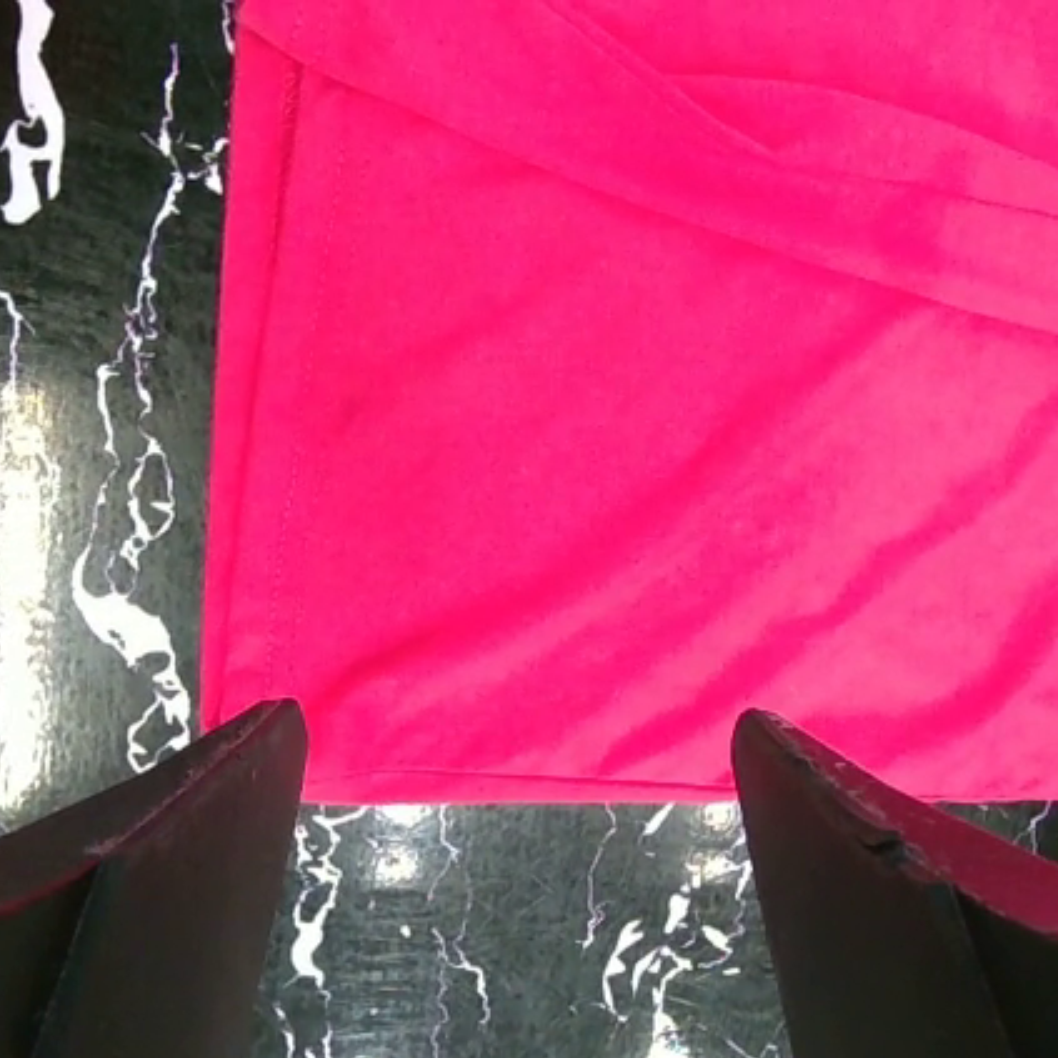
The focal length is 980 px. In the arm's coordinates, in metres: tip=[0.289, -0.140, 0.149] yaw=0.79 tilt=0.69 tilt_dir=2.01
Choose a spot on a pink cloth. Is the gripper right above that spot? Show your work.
Pink cloth: at (839, 368)
Going straight down, the gripper lands at: (391, 571)
Error right in the picture: about 0.135 m
Error up in the picture: about 0.059 m
Picture right, in the arm's axes = (cos(yaw), sin(yaw)) = (cos(0.79), sin(0.79)) = (0.704, 0.710)
Picture up, in the arm's axes = (-sin(yaw), cos(yaw)) = (-0.710, 0.704)
Move = error right * picture right + error up * picture up = 0.135 * (0.704, 0.710) + 0.059 * (-0.710, 0.704) = (0.053, 0.137) m
New position = tip + move = (0.289, -0.140) + (0.053, 0.137) = (0.342, -0.003) m
Length of the move = sqrt(0.053^2 + 0.137^2) = 0.147 m
Lined up (within 0.02 m)? 0.147 >= 0.02, so no
